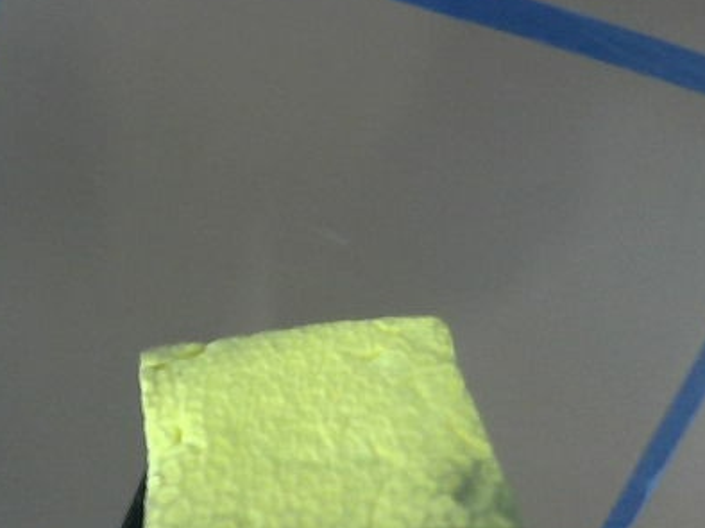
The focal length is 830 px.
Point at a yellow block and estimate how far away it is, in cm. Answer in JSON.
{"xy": [330, 496], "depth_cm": 12.7}
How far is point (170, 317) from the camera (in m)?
0.24
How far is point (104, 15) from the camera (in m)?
0.21
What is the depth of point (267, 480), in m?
0.13
